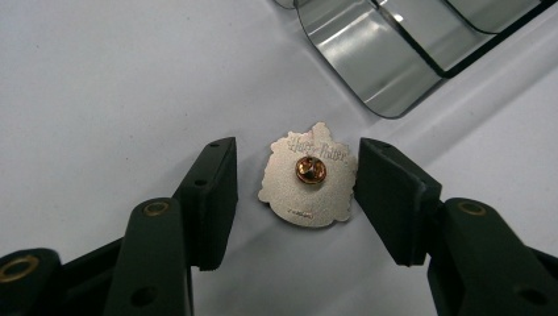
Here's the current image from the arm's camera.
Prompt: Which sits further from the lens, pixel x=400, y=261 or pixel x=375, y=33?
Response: Pixel x=375, y=33

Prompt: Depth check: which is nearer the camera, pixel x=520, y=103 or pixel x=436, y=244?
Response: Pixel x=436, y=244

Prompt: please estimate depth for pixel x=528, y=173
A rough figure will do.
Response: Approx. 11 cm

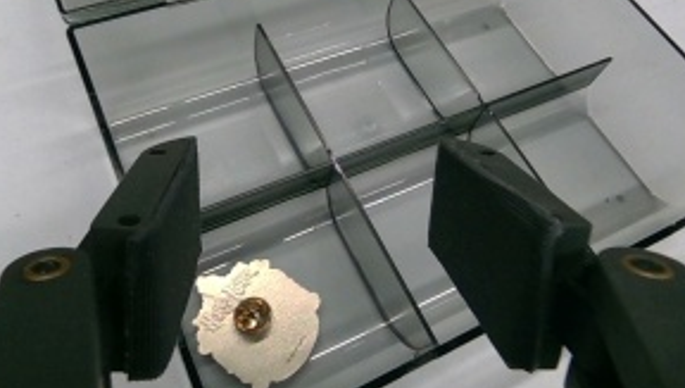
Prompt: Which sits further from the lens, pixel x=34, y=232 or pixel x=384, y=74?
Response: Pixel x=384, y=74

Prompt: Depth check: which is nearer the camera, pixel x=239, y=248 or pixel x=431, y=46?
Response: Pixel x=239, y=248

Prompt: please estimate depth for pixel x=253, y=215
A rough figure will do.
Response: Approx. 17 cm

